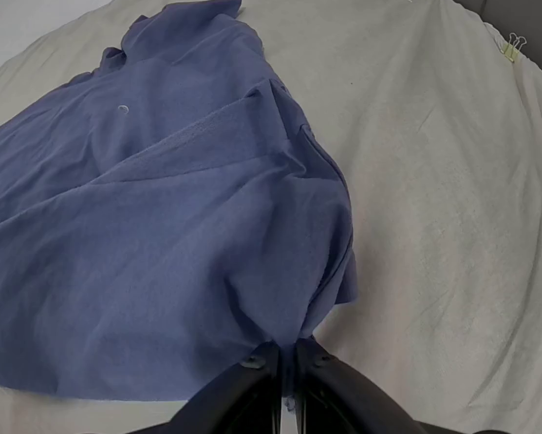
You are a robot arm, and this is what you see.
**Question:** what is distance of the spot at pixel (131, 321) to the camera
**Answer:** 13.3 cm

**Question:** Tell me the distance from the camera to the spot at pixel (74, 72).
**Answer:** 30.6 cm

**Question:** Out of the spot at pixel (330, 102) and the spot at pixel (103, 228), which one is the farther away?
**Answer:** the spot at pixel (330, 102)

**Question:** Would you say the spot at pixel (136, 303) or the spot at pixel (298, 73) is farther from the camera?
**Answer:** the spot at pixel (298, 73)

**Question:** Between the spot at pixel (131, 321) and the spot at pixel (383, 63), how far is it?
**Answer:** 28.1 cm

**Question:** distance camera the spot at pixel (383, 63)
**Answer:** 21.7 cm

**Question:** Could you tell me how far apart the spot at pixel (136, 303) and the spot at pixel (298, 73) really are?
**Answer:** 21.3 cm

